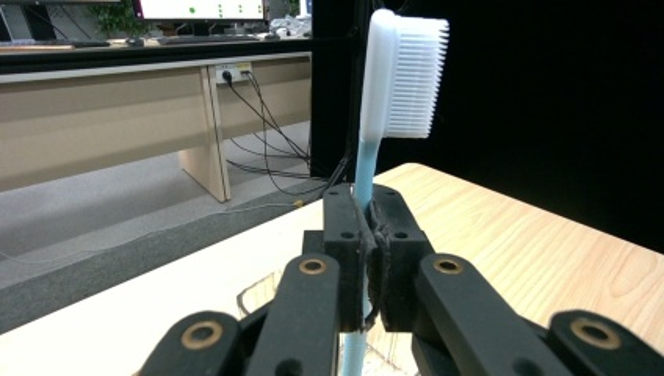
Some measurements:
Which one is more in the foreground, pixel (x=72, y=191) or the toothbrush at (x=401, y=74)? Reply in plain English. The nearer one is the toothbrush at (x=401, y=74).
How far does the toothbrush at (x=401, y=74) sit from pixel (x=72, y=191), in mm? Roughly is fine. Reply in plain English. Just about 1981 millimetres.
Is the distance from the camera to pixel (x=619, y=293) greater than the distance to pixel (x=135, y=86)? Return a boolean. False
Tell me how far into the scene pixel (x=611, y=249) sits, measured from the camera. Use mm. Roughly is fine. Reply in plain English. The depth is 409 millimetres.
I'd like to know the distance between pixel (x=135, y=86) and pixel (x=75, y=116). Use mm. Roughly is fine. Reply in plain English. The distance is about 196 millimetres.
How far is pixel (x=619, y=293) to pixel (x=566, y=339), in mm? Roughly is fine. Reply in plain English. It's about 400 millimetres.
distance camera pixel (x=223, y=132)
Use mm. Roughly is fine. Reply in plain English. 1416 millimetres or so.
farther from camera: pixel (x=566, y=339) than pixel (x=75, y=116)? Return a boolean. False
